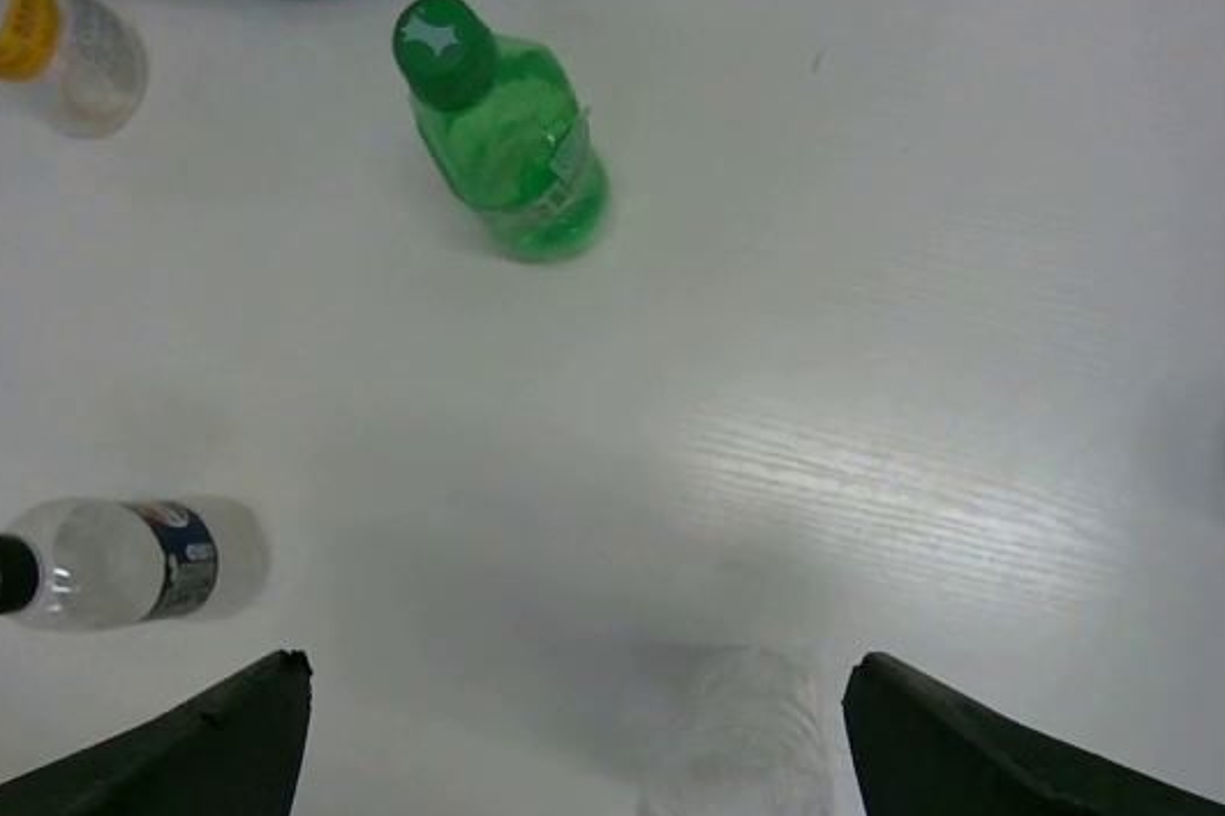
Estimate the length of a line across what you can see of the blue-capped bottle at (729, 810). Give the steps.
True size ≈ 5.9 cm
Opposite edges: (639, 810), (830, 810)
Size in pixels = 830 - 639 = 191 px
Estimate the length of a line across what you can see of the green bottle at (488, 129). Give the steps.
True size ≈ 5.7 cm
Opposite edges: (434, 160), (570, 85)
Size in pixels = sqrt((570 - 434)^2 + (160 - 85)^2) = 155 px
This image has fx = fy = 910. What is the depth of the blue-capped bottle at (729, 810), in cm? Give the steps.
Depth = focal length * true size / size in pixels = 910 * 5.9 / 191 = 28.1 cm
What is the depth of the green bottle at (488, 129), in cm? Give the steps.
Depth = focal length * true size / size in pixels = 910 * 5.7 / 155 = 33.5 cm
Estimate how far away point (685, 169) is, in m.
0.423
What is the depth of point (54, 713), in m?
0.501
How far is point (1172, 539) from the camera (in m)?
0.386
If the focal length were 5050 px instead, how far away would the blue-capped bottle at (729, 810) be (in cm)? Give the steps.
Depth = focal length * true size / size in pixels = 5050 * 5.9 / 191 = 156.0 cm
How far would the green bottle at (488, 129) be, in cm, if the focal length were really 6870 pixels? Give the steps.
Depth = focal length * true size / size in pixels = 6870 * 5.7 / 155 = 252.6 cm
